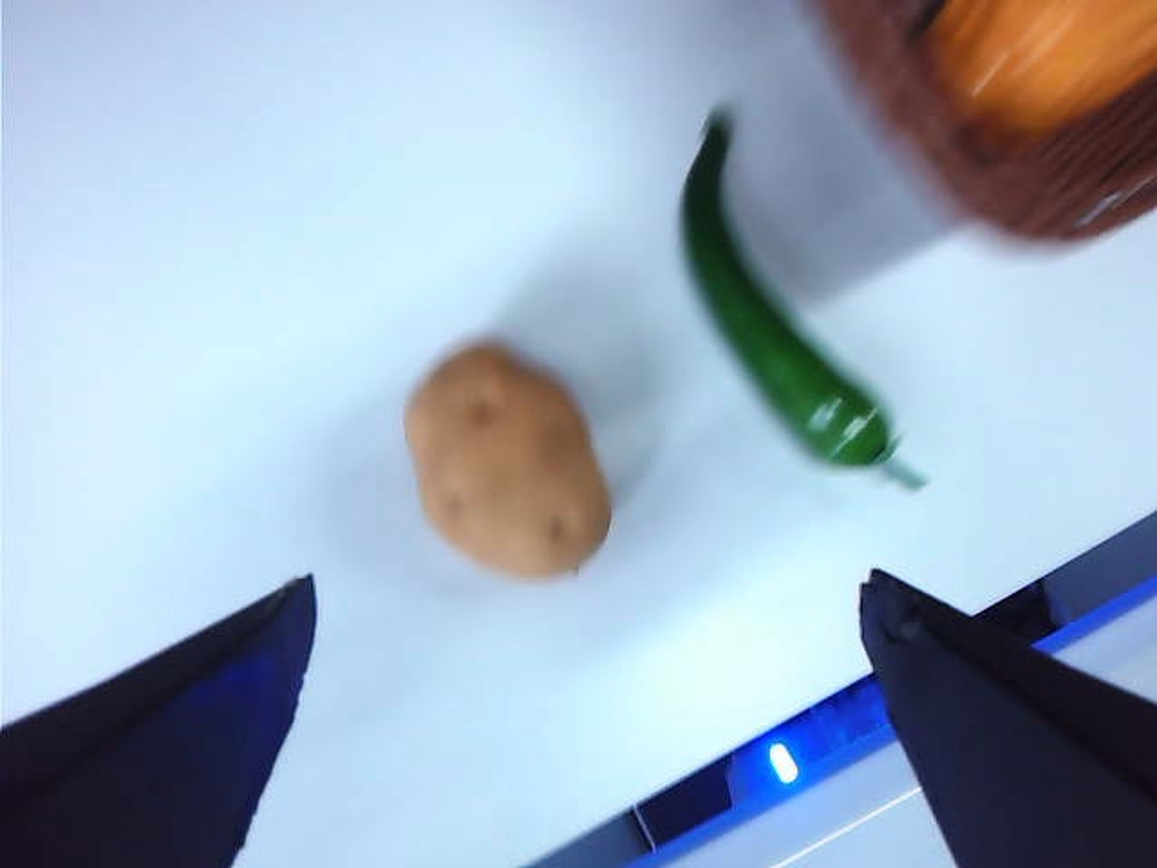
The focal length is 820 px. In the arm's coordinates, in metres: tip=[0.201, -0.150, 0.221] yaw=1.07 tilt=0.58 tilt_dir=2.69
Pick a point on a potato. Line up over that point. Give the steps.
Potato: at (512, 487)
Going straight down, the gripper lands at: (611, 609)
Error right in the picture ≈ -0.030 m
Error up in the picture ≈ 0.038 m
Picture right, in the arm's axes = (cos(yaw), sin(yaw)) = (cos(1.07), sin(1.07)) = (0.480, 0.877)
Picture up, in the arm's axes = (-sin(yaw), cos(yaw)) = (-0.877, 0.480)
Move = error right * picture right + error up * picture up = -0.030 * (0.480, 0.877) + 0.038 * (-0.877, 0.480) = (-0.048, -0.008) m
Goal = tip + move = (0.201, -0.150) + (-0.048, -0.008) = (0.153, -0.158) m
Length of the move = sqrt((-0.048)^2 + (-0.008)^2) = 0.049 m
Lined up already (within 0.02 m)? 0.049 >= 0.02, so no
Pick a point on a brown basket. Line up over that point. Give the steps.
Brown basket: at (1078, 181)
Going straight down, the gripper lands at: (611, 609)
Error right in the picture ≈ 0.145 m
Error up in the picture ≈ 0.126 m
Picture right, in the arm's axes = (cos(yaw), sin(yaw)) = (cos(1.07), sin(1.07)) = (0.480, 0.877)
Picture up, in the arm's axes = (-sin(yaw), cos(yaw)) = (-0.877, 0.480)
Move = error right * picture right + error up * picture up = 0.145 * (0.480, 0.877) + 0.126 * (-0.877, 0.480) = (-0.041, 0.188) m
Goal = tip + move = (0.201, -0.150) + (-0.041, 0.188) = (0.160, 0.038) m
Length of the move = sqrt((-0.041)^2 + 0.188^2) = 0.192 m
Lined up already (within 0.02 m)? 0.192 >= 0.02, so no
